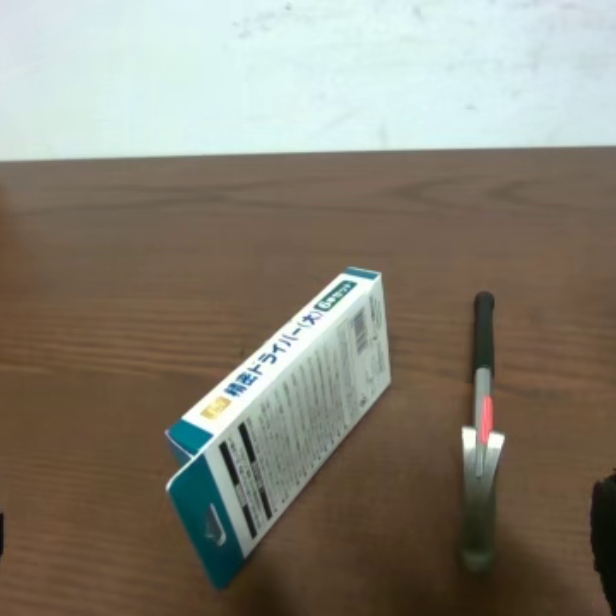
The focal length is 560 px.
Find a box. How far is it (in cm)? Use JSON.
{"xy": [255, 437], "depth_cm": 23.0}
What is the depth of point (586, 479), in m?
0.269
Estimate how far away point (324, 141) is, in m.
0.610
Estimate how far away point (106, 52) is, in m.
0.586
